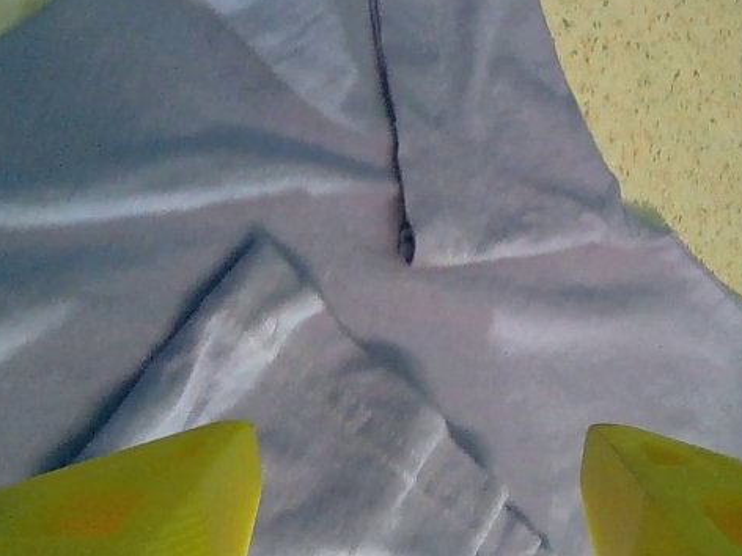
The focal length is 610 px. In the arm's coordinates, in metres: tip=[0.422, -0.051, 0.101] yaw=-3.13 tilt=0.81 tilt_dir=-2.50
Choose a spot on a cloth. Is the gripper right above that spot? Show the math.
Cloth: at (302, 168)
Where the gripper would land: (208, 352)
Gap right in the picture ≈ 0.028 m
Gap up in the picture ≈ 0.050 m
Picture right, in the arm's axes = (cos(yaw), sin(yaw)) = (cos(-3.13), sin(-3.13)) = (-1.000, -0.012)
Picture up, in the arm's axes = (-sin(yaw), cos(yaw)) = (0.012, -1.000)
Move = gap right × picture right + gap up × picture up = 0.028 × (-1.000, -0.012) + 0.050 × (0.012, -1.000) = (-0.027, -0.050) m
Goal = tip + move = (0.422, -0.051) + (-0.027, -0.050) = (0.395, -0.101) m
Length of the move = √((-0.027)² + (-0.050)²) = 0.057 m
Lined up (within 0.02 m)? 0.057 ≥ 0.02, so no
